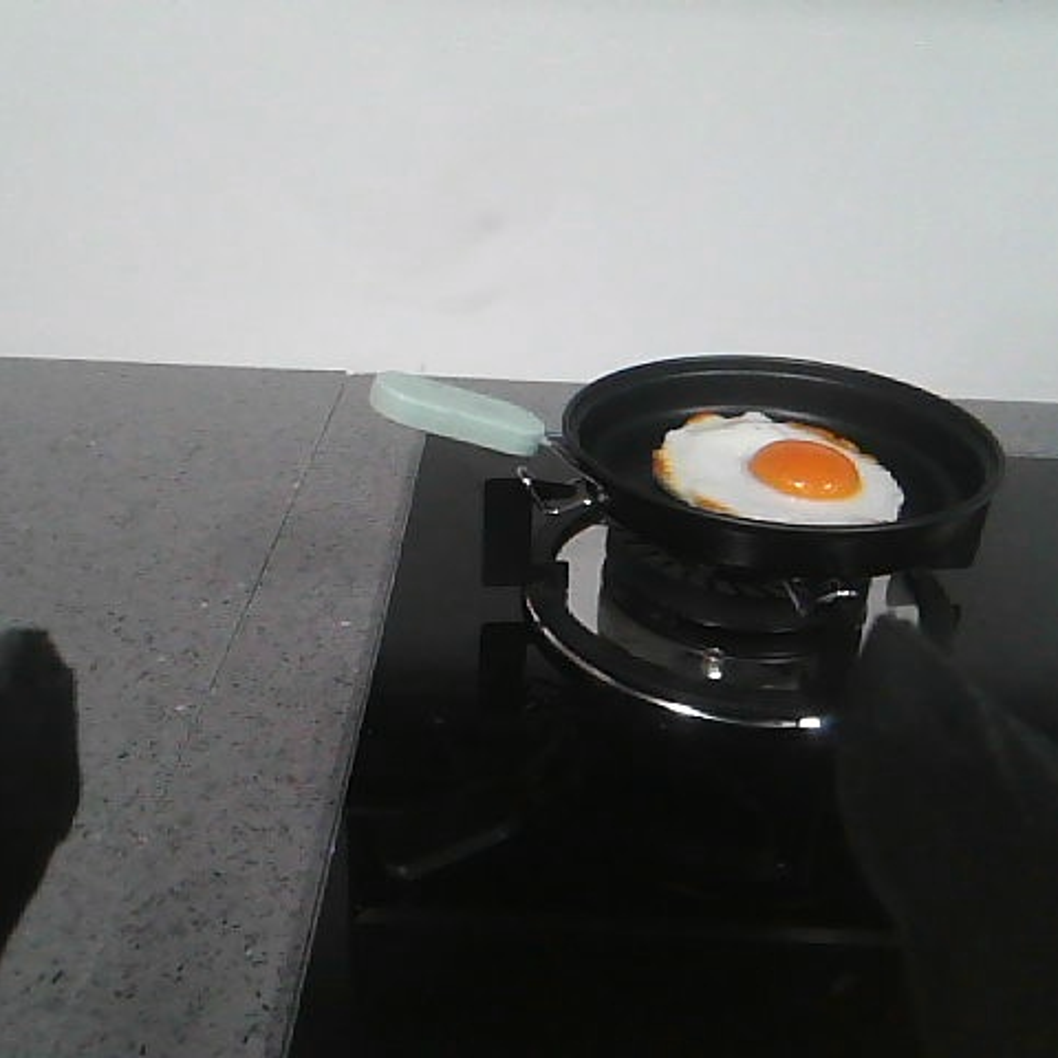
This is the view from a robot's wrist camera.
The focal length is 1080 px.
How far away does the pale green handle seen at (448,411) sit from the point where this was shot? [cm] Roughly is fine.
37 centimeters
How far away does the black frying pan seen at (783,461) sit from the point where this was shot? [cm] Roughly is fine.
42 centimeters
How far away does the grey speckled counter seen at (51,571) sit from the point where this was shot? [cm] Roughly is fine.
49 centimeters
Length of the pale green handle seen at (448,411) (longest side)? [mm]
65 millimeters
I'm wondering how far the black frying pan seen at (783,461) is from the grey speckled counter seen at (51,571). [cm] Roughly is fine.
32 centimeters
